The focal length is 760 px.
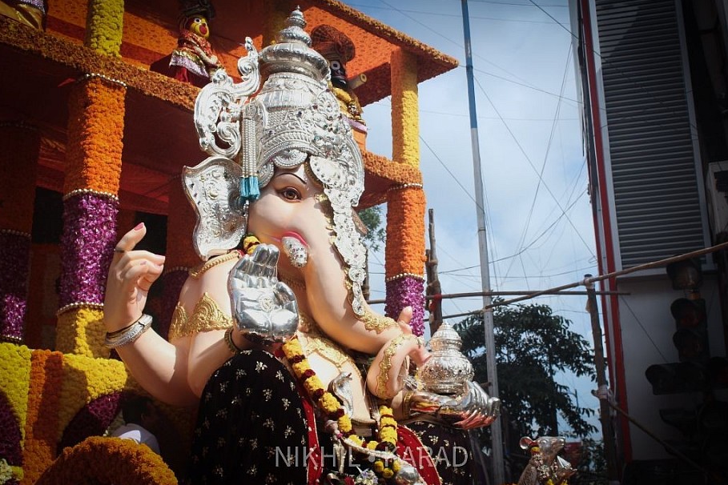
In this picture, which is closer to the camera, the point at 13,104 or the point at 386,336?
the point at 386,336

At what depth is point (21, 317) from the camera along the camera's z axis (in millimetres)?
4402

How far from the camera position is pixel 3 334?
14.0 feet

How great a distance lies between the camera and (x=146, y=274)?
130 inches

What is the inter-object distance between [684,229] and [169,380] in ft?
20.9

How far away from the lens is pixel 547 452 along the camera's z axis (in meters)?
4.03

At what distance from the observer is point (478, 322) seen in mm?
10725

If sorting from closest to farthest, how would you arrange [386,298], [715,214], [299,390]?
[299,390] → [386,298] → [715,214]

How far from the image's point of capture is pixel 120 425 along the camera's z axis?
373cm

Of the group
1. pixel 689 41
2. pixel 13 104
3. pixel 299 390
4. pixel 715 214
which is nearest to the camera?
pixel 299 390

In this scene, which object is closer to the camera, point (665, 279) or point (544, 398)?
point (665, 279)

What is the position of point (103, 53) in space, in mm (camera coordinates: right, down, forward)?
(-1488, -1083, 4337)

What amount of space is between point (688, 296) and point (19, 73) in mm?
6327

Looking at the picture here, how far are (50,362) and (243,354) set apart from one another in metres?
1.11

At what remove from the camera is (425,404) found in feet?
13.8

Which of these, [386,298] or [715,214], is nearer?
[386,298]

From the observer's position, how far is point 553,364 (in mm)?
10053

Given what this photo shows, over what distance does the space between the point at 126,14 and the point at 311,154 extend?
3.06 m

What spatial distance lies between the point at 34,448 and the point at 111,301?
2.72 ft

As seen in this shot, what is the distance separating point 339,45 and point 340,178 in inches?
77.8

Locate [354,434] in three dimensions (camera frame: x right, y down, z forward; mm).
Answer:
(-45, 910, 3583)

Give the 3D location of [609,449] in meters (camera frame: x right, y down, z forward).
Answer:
(2.28, 1.92, 7.05)

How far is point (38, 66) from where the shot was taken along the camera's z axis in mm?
4217
